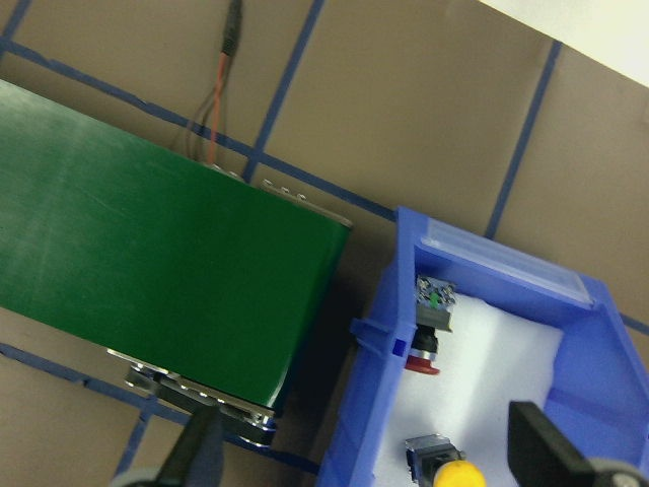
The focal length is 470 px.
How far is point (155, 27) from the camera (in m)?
0.427
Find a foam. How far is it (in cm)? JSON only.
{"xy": [497, 355], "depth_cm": 40.7}
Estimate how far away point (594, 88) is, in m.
0.483
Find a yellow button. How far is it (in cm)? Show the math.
Location: (460, 472)
Edge pixels: (436, 473), (481, 473)
Apparent span = 481 - 436 = 45 px
True span ≈ 3.2 cm
Depth = focal length · true span / apparent span = 470 · 3.2 / 45 = 33.4 cm
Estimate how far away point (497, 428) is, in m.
0.401
